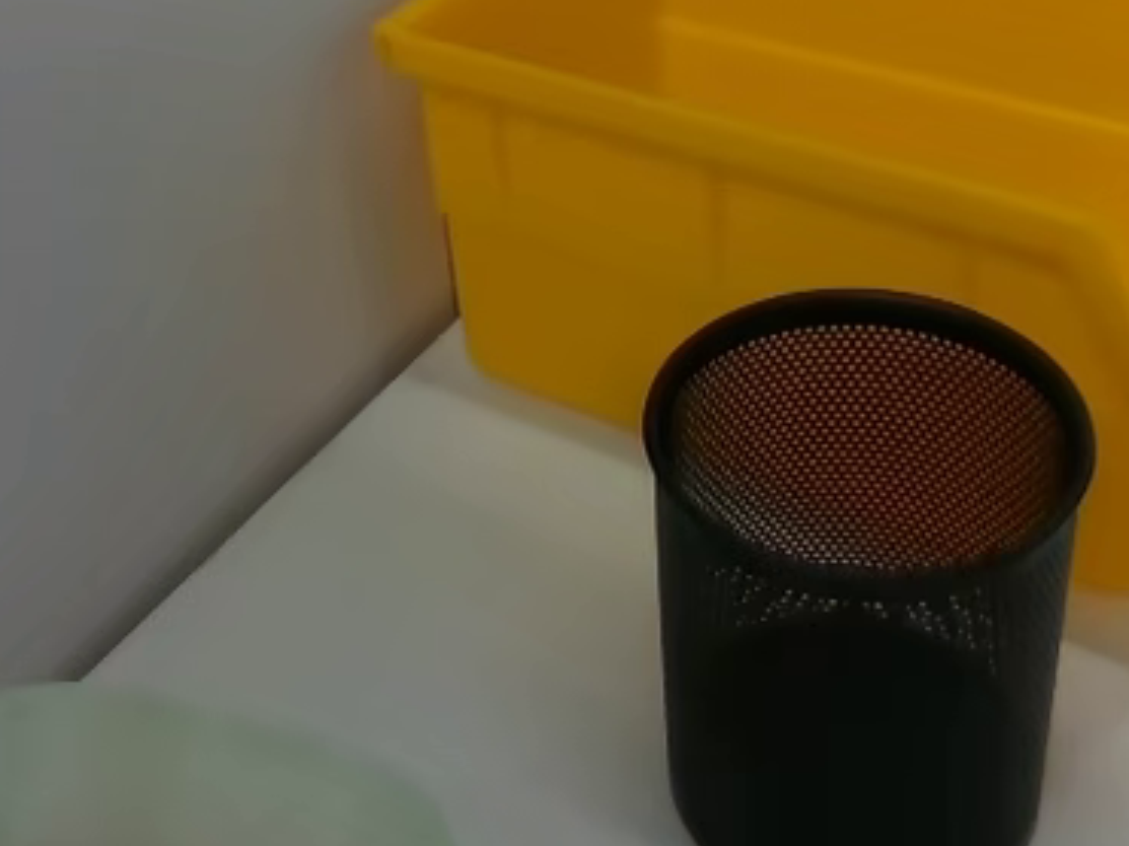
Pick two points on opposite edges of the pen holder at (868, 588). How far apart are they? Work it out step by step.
Real size: about 7.4 cm
Opposite edges: (660, 584), (1064, 611)
Size in the image = sqrt((1064 - 660)^2 + (611 - 584)^2) = 405 px
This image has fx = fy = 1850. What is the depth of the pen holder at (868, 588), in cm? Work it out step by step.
Depth = focal length * real size / size in the image = 1850 * 7.4 / 405 = 33.8 cm
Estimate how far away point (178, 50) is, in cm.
43.1
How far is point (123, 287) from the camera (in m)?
0.438
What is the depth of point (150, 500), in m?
0.468
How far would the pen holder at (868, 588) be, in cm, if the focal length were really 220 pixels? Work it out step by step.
Depth = focal length * real size / size in the image = 220 * 7.4 / 405 = 4.0 cm
